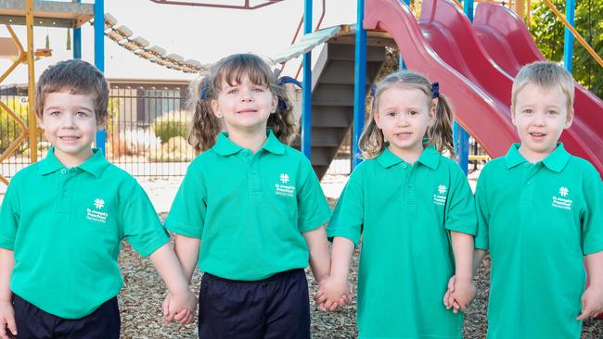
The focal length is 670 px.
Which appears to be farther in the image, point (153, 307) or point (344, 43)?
point (344, 43)

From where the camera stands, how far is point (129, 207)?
235cm

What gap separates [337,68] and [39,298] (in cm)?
685

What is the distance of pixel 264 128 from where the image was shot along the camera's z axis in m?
2.58

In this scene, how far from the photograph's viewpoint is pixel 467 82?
16.5ft

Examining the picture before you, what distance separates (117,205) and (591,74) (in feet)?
31.1

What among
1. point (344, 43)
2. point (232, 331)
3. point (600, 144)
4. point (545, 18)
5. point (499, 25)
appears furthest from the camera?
point (545, 18)

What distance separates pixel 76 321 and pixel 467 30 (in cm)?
505

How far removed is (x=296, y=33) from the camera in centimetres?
1048

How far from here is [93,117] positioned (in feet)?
7.84

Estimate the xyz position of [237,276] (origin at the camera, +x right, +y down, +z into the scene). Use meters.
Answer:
(-0.23, 0.38, 2.39)

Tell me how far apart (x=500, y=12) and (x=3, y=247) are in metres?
6.06

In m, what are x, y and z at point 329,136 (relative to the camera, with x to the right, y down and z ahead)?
(0.39, -0.46, 9.35)

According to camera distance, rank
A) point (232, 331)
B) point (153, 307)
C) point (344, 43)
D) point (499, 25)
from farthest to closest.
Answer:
point (344, 43) → point (499, 25) → point (153, 307) → point (232, 331)

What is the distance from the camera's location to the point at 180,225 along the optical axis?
2.43 metres

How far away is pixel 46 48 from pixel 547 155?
7304 millimetres

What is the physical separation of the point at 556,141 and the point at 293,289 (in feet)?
3.70

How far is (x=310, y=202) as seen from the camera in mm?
2520

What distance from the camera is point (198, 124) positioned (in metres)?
2.85

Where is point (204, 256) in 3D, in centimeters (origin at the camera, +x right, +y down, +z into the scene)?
(-35, 32, 244)

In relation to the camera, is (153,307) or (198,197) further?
(153,307)

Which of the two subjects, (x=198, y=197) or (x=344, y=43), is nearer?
(x=198, y=197)

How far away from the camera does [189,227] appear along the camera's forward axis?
244cm
